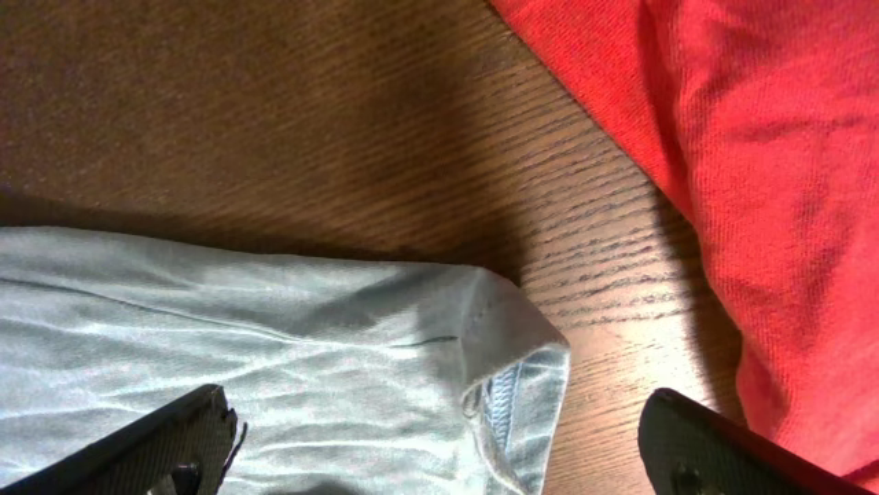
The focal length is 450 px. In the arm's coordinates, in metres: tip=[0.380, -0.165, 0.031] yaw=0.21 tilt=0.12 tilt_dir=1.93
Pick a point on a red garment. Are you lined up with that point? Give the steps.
Red garment: at (743, 138)
Going straight down, the gripper lands at: (438, 324)
Error right in the picture ≈ 0.067 m
Error up in the picture ≈ 0.055 m
Picture right, in the arm's axes = (cos(yaw), sin(yaw)) = (cos(0.21), sin(0.21)) = (0.978, 0.208)
Picture up, in the arm's axes = (-sin(yaw), cos(yaw)) = (-0.208, 0.978)
Move = error right × picture right + error up × picture up = 0.067 × (0.978, 0.208) + 0.055 × (-0.208, 0.978) = (0.054, 0.068) m
New position = tip + move = (0.380, -0.165) + (0.054, 0.068) = (0.434, -0.097) m
Distance to move = √(0.054² + 0.068²) = 0.087 m
Lined up (within 0.02 m)? 0.087 ≥ 0.02, so no
